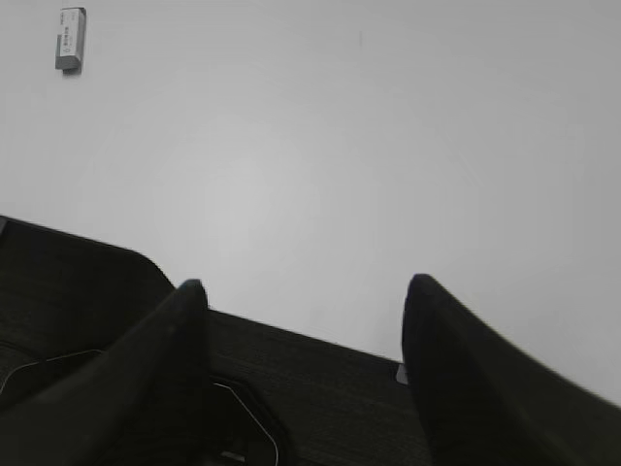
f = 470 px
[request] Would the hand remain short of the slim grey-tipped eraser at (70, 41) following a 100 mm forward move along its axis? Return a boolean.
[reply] True
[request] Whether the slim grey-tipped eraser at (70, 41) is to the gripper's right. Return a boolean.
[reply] False
